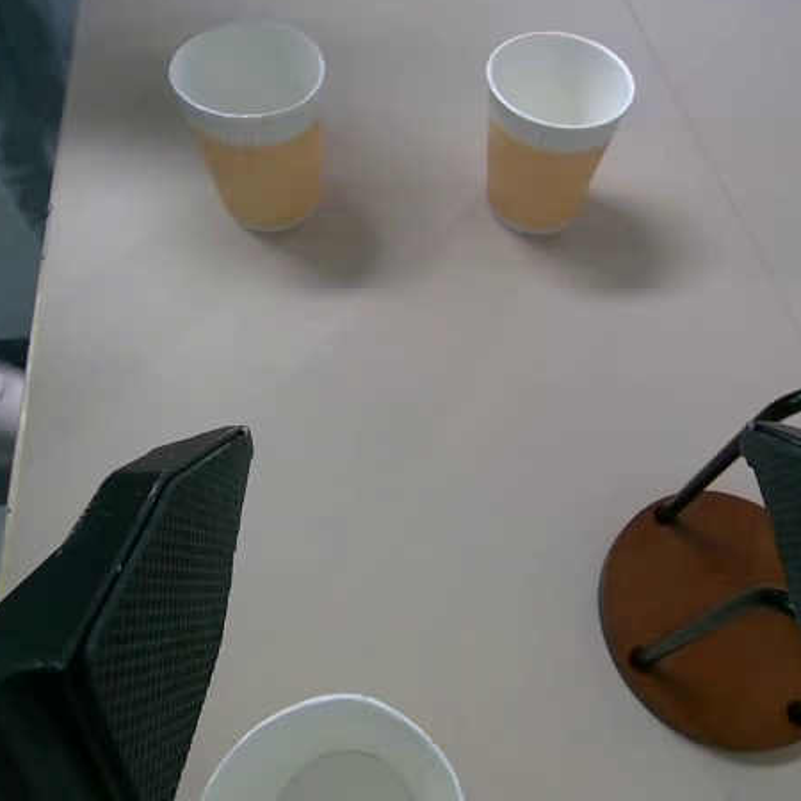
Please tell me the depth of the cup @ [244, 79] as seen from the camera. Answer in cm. Looks like 35.9 cm.
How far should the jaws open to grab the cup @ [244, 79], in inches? Best guess: 2.4 in.
